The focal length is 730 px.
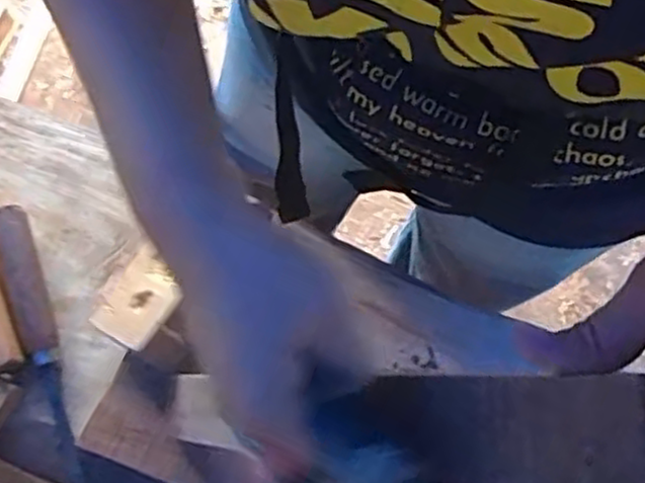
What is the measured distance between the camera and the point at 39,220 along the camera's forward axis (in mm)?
631

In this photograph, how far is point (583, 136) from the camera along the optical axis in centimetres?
34.9

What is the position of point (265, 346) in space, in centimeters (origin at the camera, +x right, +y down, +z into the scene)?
(-2.2, 4.1, 28.5)

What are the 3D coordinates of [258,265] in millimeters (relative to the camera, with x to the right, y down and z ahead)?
(-24, 9, 281)

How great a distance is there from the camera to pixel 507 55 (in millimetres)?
223

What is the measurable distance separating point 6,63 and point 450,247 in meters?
1.133

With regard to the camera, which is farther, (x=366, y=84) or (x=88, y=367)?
(x=88, y=367)

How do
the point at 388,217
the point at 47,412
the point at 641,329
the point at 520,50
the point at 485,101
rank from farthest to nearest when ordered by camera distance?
1. the point at 388,217
2. the point at 47,412
3. the point at 485,101
4. the point at 641,329
5. the point at 520,50

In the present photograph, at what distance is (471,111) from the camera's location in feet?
1.141

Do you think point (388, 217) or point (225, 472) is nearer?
point (225, 472)

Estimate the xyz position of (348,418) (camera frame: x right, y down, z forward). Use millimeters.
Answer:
(11, 75, 311)

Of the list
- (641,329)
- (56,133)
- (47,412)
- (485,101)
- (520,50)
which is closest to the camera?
(520,50)

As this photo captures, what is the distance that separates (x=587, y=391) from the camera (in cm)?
25.8

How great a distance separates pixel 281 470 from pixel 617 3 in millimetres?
298

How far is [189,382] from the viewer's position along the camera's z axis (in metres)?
0.545

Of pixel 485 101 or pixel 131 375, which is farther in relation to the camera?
pixel 131 375

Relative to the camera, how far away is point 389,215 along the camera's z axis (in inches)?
52.52

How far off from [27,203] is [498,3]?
21.49 inches

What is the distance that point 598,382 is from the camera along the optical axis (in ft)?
0.834

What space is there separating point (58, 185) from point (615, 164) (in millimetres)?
474

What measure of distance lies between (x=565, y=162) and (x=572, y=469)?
158 mm

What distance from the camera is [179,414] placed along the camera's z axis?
0.548 m

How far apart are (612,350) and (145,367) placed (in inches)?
16.14
